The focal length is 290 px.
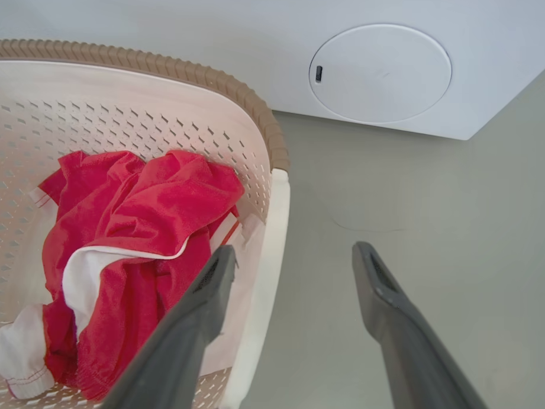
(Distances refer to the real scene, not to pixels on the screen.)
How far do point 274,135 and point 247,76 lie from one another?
11.1cm

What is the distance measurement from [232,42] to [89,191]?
20.3 centimetres

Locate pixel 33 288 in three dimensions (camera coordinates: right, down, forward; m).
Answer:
(-0.245, 0.086, 0.303)

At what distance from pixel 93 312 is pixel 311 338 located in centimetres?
18.5

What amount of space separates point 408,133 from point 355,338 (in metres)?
0.220

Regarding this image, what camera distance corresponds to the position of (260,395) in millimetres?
272

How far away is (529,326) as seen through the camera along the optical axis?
0.838ft

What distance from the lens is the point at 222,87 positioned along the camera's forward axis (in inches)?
6.95

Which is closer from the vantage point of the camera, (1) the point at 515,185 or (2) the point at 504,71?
(2) the point at 504,71

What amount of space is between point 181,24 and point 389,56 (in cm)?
14.8

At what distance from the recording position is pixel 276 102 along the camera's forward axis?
0.279m

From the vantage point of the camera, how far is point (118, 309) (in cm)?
20.6

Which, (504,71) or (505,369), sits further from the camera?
(505,369)

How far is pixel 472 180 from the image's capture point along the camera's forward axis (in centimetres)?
29.1

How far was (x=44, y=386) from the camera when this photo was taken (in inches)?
7.89

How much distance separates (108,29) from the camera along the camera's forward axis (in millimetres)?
227

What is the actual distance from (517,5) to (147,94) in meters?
0.225

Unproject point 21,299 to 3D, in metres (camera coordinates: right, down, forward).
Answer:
(-0.249, 0.095, 0.292)

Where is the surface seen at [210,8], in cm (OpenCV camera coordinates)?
(-4.0, -12.7, 18.7)

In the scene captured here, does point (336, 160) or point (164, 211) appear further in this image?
point (336, 160)

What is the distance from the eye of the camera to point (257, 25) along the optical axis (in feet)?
0.629
